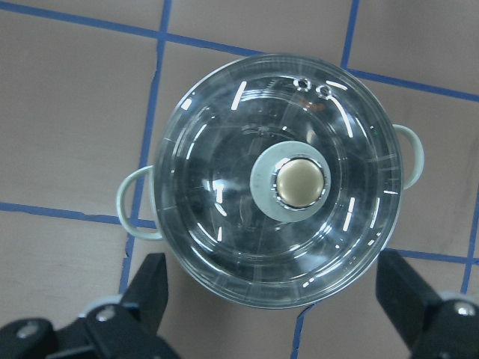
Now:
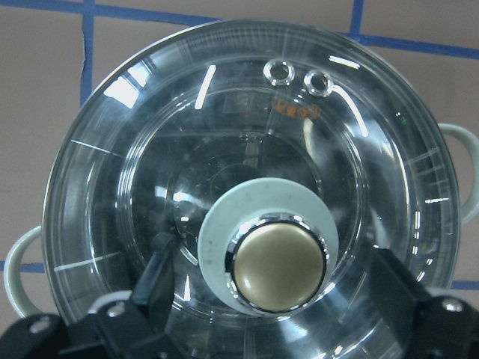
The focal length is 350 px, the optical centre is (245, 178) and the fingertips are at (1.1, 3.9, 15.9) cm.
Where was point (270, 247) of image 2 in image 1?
[297, 170]
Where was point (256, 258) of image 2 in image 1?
[288, 177]
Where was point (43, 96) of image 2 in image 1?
[122, 94]
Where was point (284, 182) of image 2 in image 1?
[302, 144]
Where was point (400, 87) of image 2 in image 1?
[369, 98]
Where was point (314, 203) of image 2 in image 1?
[319, 154]
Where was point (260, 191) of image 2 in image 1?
[289, 147]
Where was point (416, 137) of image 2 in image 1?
[378, 126]
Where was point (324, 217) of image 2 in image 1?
[324, 163]
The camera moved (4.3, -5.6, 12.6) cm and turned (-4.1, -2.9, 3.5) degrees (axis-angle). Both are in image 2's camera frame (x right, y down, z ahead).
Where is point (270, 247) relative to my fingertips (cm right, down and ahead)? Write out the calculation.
Match in image 1: (297, 170)
Lens distortion: small
With the camera's turn undone = (297, 170) rotated by (4.1, 2.9, -3.5) degrees = (314, 141)
Parallax in y = 141 - 247 = -106 px
Pixels from centre = 141 - 178 = -37 px
Depth = (focal length · move down - pixels from centre · move ahead) / parallax = (350 · (-5.6) - (-37) · 12.6) / (-106) = (-1960 - (-466.2)) / (-106) = -1493.8 / (-106) = 14.1 cm
Right of the camera = (x - centre x) · depth / focal length = (270 - 245) · 14.1 / 350 = 1.0 cm
Down from the camera = (y - centre y) · depth / focal length = (247 - 178) · 14.1 / 350 = 2.8 cm
From the fingertips = (right, down, depth) - fingertips = (1.0, 2.8, 14.1) - (1.1, 3.9, 15.9) = (-0.1, -1.1, -1.8) cm
Between the fingers? maybe
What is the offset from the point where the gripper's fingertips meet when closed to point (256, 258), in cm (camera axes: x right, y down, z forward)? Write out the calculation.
Match in image 1: (288, 177)
Lens distortion: small
With the camera's turn undone = (288, 177) rotated by (4.1, 2.9, -3.5) degrees = (305, 149)
Parallax in y = 149 - 258 = -109 px
Pixels from centre = 149 - 178 = -29 px
Depth = (focal length · move down - pixels from centre · move ahead) / parallax = (350 · (-5.6) - (-29) · 12.6) / (-109) = (-1960 - (-365.4)) / (-109) = -1594.6 / (-109) = 14.6 cm
Right of the camera = (x - centre x) · depth / focal length = (256 - 245) · 14.6 / 350 = 0.5 cm
Down from the camera = (y - centre y) · depth / focal length = (258 - 178) · 14.6 / 350 = 3.3 cm
From the fingertips = (right, down, depth) - fingertips = (0.5, 3.3, 14.6) - (1.1, 3.9, 15.9) = (-0.6, -0.6, -1.3) cm
Between the fingers? yes
